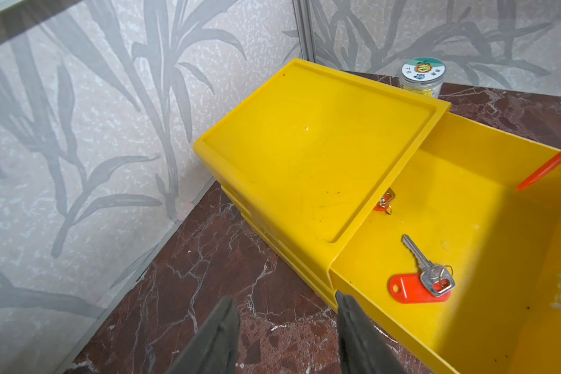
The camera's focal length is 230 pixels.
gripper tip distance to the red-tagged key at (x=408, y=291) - 0.157 m
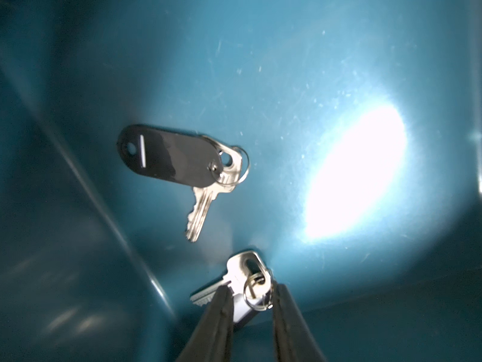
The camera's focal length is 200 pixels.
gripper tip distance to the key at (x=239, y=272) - 0.017 m
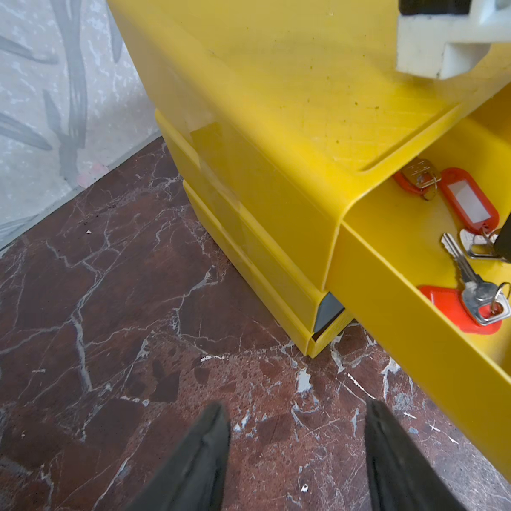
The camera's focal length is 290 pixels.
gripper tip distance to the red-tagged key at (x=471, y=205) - 0.162 m
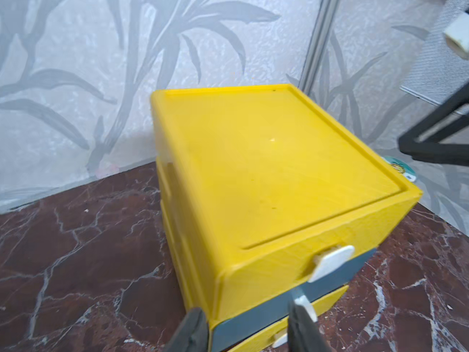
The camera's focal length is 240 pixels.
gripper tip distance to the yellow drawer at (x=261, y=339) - 0.204 m
